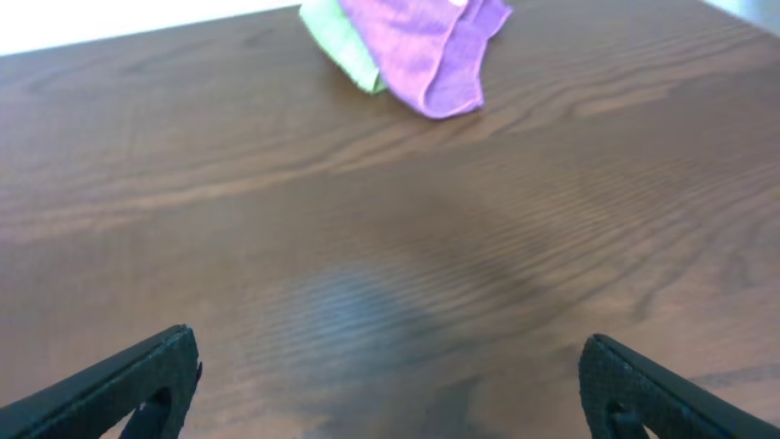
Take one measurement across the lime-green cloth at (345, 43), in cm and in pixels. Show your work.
Real size ≈ 3.5 cm
Edges: (328, 54), (359, 35)
Size in the image = √((359 − 328)² + (54 − 35)²) = 36 px
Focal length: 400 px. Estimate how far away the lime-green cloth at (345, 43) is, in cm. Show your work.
Distance from the camera = focal length × real size ÷ size in the image = 400 × 3.5 ÷ 36 = 38.9 cm
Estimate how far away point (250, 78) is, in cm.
42.1
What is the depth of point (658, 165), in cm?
30.6
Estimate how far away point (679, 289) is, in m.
0.24
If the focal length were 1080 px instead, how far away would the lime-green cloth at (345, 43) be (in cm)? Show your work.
Distance from the camera = focal length × real size ÷ size in the image = 1080 × 3.5 ÷ 36 = 105.0 cm
